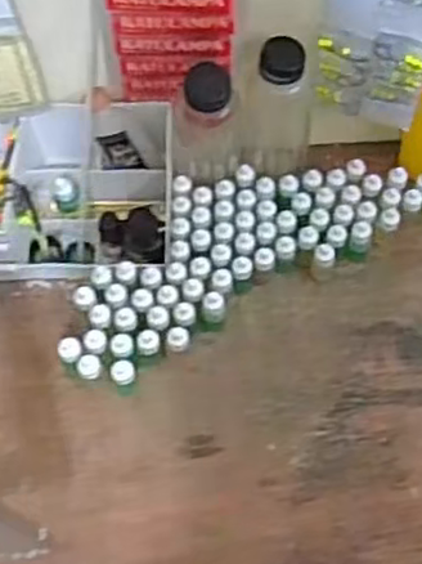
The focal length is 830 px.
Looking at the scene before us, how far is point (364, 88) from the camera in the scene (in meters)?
0.734

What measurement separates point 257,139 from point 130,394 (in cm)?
26.5

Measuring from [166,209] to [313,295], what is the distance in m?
0.168

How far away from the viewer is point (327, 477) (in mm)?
745

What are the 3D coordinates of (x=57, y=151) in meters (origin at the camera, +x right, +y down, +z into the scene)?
(-0.159, -0.136, 0.857)

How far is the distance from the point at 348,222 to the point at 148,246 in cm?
19.2

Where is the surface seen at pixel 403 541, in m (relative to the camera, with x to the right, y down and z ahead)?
(0.165, 0.219, 0.727)

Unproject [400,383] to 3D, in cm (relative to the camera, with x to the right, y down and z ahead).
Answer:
(17.6, 9.2, 77.1)

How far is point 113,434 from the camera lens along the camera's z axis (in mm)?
774

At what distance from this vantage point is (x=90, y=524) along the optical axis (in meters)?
0.732

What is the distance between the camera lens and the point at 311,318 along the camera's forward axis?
0.809 metres

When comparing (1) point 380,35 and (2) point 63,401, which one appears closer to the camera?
(1) point 380,35

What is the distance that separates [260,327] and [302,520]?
0.173m

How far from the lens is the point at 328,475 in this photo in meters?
0.745

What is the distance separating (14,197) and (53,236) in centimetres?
6.9

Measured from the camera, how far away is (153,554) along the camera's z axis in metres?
0.722

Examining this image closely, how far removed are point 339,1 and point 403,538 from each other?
1.495ft

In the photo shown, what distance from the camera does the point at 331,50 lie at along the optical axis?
0.702 meters

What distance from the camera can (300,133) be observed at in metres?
0.783

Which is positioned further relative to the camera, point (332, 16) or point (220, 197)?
point (220, 197)

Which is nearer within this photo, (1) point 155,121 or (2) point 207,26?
(2) point 207,26
